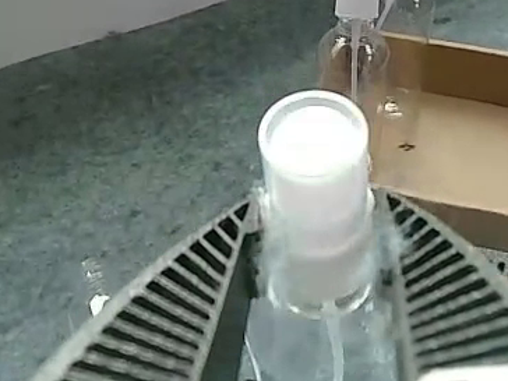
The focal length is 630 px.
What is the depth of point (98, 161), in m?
0.396
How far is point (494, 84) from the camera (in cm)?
43.5
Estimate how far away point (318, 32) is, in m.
0.513
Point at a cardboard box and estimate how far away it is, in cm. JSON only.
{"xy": [491, 161], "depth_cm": 40.1}
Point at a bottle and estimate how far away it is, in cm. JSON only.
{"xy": [311, 212], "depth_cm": 11.0}
